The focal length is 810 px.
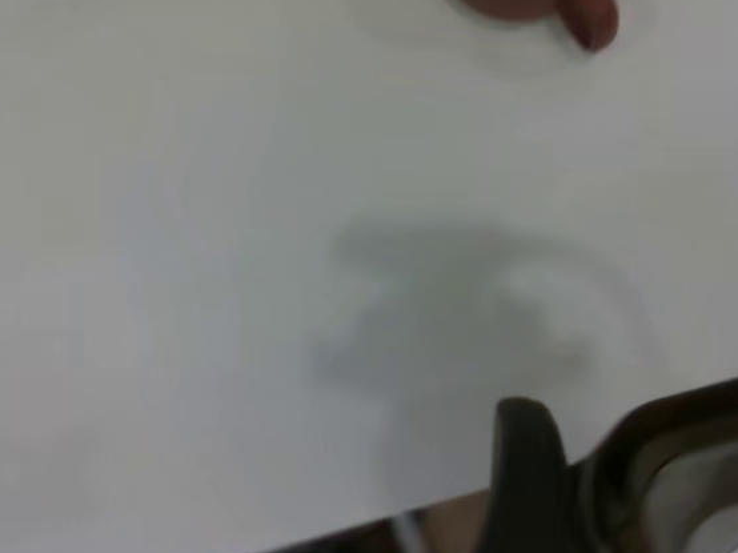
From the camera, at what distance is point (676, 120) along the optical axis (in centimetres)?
49.2

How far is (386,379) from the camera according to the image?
0.52m

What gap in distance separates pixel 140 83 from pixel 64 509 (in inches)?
11.27

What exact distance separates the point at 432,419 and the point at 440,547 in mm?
99

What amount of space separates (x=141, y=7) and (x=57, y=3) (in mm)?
56

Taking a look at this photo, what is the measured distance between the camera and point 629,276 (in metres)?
0.50

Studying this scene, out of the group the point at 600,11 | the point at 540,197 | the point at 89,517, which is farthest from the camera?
the point at 89,517

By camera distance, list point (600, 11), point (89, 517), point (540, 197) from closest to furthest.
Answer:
point (600, 11) < point (540, 197) < point (89, 517)

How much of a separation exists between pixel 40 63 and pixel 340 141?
0.20 metres

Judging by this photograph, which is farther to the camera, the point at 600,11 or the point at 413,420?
the point at 413,420

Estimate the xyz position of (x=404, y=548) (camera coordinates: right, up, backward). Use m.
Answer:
(0.025, -0.192, -0.581)

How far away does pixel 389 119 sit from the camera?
20.31 inches

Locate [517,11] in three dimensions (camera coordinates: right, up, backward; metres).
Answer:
(0.086, 0.154, -0.472)

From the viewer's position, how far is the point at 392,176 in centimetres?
51.7

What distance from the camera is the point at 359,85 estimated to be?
51.8 centimetres

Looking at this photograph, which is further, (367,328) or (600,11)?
(367,328)

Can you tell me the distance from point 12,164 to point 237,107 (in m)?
0.15

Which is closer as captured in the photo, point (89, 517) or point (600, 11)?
point (600, 11)

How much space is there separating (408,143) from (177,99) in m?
0.15

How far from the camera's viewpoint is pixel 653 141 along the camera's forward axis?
1.621 ft

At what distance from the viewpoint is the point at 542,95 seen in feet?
1.65

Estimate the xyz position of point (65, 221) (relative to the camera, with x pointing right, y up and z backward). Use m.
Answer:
(-0.199, 0.036, -0.545)

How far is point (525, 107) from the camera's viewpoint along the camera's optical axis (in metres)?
0.50
